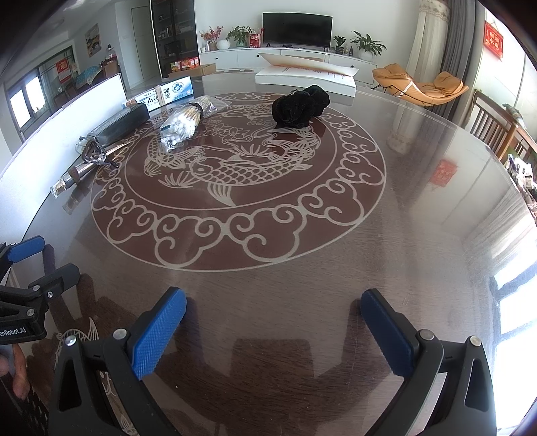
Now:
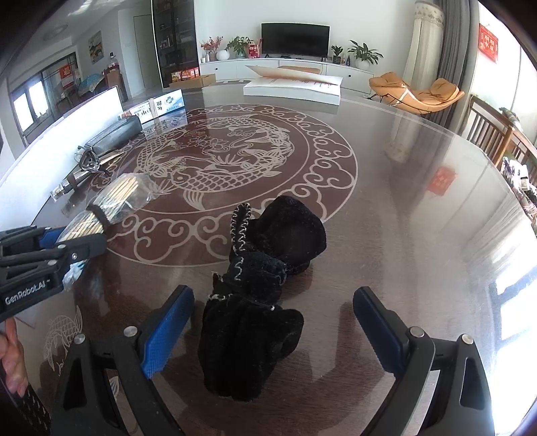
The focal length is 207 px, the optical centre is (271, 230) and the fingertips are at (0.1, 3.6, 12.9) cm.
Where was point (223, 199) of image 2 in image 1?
[254, 193]
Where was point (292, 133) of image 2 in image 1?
[315, 125]
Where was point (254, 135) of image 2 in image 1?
[277, 125]
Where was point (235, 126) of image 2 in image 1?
[254, 114]
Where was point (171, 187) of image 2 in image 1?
[192, 179]
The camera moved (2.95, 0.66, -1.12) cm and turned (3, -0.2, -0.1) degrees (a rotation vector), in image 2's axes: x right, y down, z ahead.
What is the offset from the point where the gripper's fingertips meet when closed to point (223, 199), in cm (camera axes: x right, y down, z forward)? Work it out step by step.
Same point in image 1: (254, 193)
Lens distortion: small
With the camera's turn undone = (254, 193) rotated by (-3, 0.2, 0.1) degrees = (255, 204)
Disparity in x = 255 - 223 = 32 px
Pixels from centre = 255 - 271 = -16 px
Depth = (focal length × move right - pixels from centre × move ahead) / disparity = (207 × 2.95 - (-16) × (-1.12)) / 32 = (610.65 - 17.92) / 32 = 592.73 / 32 = 18.5 cm
Right of the camera ≈ -4.5 cm
Down from the camera ≈ -2.9 cm
From the fingertips = (right, down, depth) - fingertips = (-4.5, -2.9, 18.5) - (0.1, 3.6, 12.9) = (-4.6, -6.5, 5.6) cm
Is that point where the fingertips would close? no
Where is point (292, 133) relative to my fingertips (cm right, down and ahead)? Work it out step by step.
Same point in image 1: (315, 125)
Lens distortion: too large to triangulate
Depth ≈ 25.5 cm
Right of the camera ≈ 2.8 cm
Down from the camera ≈ -12.9 cm
From the fingertips = (right, down, depth) - fingertips = (2.8, -12.9, 25.5) - (0.1, 3.6, 12.9) = (2.7, -16.5, 12.6) cm
Is that point where the fingertips would close? no
